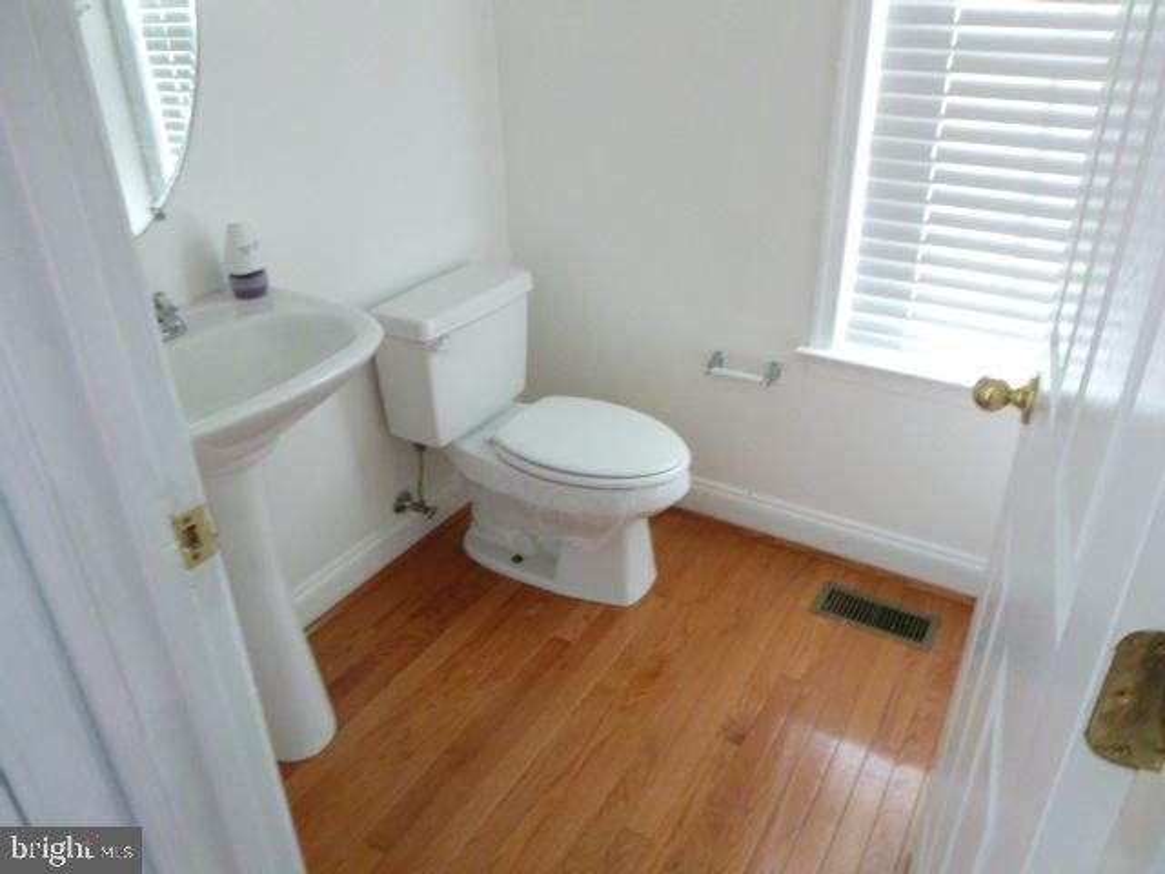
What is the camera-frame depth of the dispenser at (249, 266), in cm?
160.6
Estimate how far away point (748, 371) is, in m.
2.144
